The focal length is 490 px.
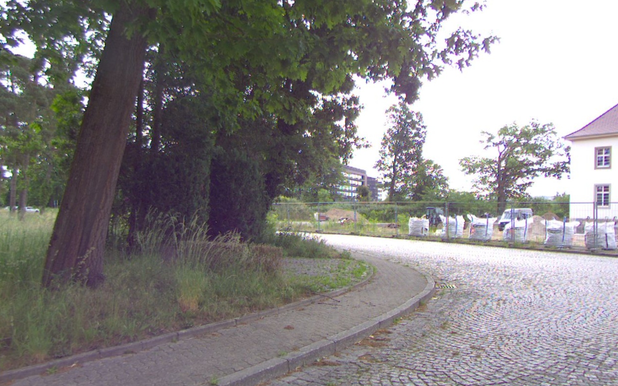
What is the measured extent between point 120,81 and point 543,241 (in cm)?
2100

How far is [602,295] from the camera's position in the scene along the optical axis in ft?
30.4

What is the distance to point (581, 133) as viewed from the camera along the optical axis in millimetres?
54420

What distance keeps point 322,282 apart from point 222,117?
144 inches

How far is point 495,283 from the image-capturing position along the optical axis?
1065 centimetres

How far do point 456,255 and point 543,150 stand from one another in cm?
7251

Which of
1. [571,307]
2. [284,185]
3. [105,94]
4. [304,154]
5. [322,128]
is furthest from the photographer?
[322,128]

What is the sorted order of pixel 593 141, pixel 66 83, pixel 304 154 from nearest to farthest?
1. pixel 66 83
2. pixel 304 154
3. pixel 593 141

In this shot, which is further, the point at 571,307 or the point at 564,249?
the point at 564,249

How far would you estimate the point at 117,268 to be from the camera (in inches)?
288

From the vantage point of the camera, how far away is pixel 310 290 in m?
8.14

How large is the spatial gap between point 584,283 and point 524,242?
13.1 metres

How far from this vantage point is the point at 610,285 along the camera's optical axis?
10.5m

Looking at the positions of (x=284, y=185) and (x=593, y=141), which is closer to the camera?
(x=284, y=185)

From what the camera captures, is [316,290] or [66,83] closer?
[316,290]

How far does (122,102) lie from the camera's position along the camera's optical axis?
254 inches

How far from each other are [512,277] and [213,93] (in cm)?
797

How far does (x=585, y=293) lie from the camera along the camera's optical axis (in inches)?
368

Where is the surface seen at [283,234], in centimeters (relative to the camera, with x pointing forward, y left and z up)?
(1742, 96, -144)

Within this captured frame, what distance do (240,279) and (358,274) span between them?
3384 mm

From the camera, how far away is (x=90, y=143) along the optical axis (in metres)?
6.34

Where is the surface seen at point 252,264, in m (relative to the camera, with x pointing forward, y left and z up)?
(9.02, 1.08, -1.30)

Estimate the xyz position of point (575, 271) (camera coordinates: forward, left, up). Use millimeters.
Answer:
(12693, -6612, -1897)
